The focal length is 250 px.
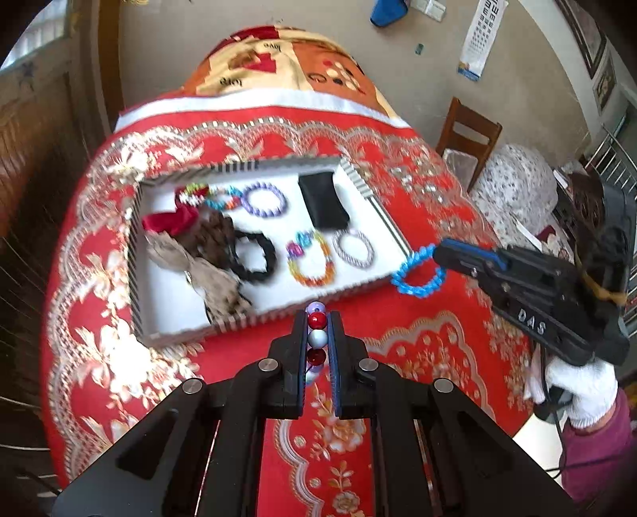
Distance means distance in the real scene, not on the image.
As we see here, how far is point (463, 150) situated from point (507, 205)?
52.2cm

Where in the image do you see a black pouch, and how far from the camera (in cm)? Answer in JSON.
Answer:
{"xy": [323, 199], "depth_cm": 32.6}

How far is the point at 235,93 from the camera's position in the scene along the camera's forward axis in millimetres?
403

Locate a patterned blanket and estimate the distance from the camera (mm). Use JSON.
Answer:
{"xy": [279, 60], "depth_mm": 459}

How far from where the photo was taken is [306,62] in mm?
511

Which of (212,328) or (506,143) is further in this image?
(506,143)

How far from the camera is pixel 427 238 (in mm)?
386

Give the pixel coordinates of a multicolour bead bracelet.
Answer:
(317,338)

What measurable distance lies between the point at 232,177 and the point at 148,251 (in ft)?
0.570

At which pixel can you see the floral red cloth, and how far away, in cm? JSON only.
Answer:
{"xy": [418, 358], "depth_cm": 26.4}

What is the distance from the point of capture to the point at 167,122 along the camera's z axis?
1.138ft

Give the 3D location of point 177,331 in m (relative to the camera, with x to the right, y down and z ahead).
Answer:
(-0.119, 0.061, 0.182)

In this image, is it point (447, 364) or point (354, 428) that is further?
point (447, 364)

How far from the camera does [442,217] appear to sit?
43.4cm

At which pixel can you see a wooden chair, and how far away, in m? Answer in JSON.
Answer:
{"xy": [466, 135], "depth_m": 0.925}

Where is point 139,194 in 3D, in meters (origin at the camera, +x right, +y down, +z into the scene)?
(-0.237, -0.090, 0.261)

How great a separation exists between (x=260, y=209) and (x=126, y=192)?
0.230m

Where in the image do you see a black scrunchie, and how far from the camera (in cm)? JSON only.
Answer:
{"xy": [255, 255], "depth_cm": 28.7}

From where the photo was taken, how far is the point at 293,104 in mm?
434

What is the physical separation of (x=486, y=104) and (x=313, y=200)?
1.286m

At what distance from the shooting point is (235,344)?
0.745ft

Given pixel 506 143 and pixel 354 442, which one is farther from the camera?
pixel 506 143

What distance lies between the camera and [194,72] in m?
0.436
